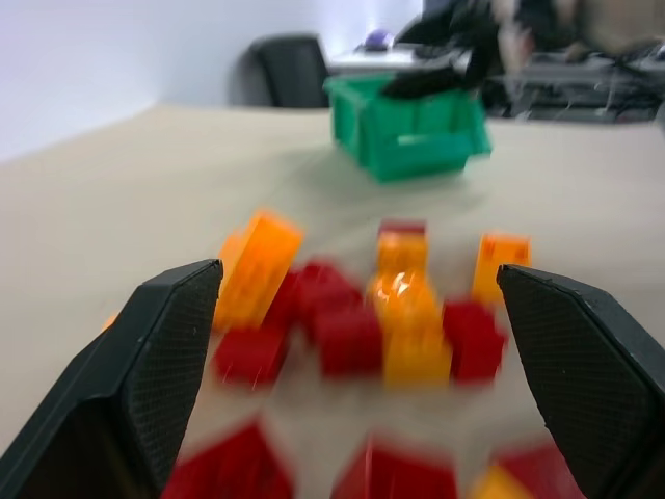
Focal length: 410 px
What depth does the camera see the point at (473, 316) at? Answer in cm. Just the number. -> 21.0
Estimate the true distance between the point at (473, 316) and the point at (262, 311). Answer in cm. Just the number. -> 11.2
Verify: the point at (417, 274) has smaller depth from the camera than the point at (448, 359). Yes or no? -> no
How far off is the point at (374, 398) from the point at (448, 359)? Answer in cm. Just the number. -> 4.2
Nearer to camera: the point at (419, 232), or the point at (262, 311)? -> point at (262, 311)
